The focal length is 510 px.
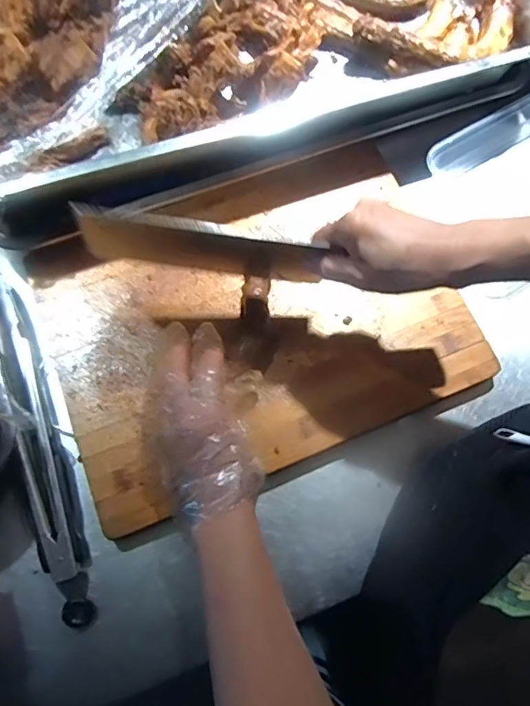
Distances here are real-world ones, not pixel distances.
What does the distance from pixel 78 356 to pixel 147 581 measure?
0.676ft

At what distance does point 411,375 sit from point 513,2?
1.299 feet

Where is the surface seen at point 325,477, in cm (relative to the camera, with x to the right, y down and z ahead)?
(5.4, 11.2, 45.9)

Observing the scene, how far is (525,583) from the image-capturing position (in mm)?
269

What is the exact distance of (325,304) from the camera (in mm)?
481

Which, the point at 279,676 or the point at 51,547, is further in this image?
the point at 51,547

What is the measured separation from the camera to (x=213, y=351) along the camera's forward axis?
1.379 ft

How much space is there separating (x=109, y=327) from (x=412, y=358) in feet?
0.924

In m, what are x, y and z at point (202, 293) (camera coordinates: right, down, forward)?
(-0.059, -0.057, 0.485)

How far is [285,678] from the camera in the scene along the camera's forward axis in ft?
0.980

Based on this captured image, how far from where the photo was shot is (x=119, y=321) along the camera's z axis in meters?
0.475

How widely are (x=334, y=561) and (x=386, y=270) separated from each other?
252 millimetres

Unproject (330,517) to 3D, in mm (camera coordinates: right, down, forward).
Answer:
(57, 145, 448)

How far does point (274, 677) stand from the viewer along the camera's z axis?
296 millimetres

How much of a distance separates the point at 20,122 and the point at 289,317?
0.325m

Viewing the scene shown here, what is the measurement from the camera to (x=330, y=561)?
43.4 centimetres

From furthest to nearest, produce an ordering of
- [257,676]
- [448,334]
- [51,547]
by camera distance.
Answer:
[448,334], [51,547], [257,676]

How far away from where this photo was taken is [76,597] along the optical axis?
418mm

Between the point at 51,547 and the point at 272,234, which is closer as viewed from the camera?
the point at 51,547

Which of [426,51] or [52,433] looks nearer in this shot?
[52,433]

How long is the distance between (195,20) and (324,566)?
0.515 meters

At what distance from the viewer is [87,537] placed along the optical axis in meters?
0.439

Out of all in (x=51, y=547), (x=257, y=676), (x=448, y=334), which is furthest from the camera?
(x=448, y=334)
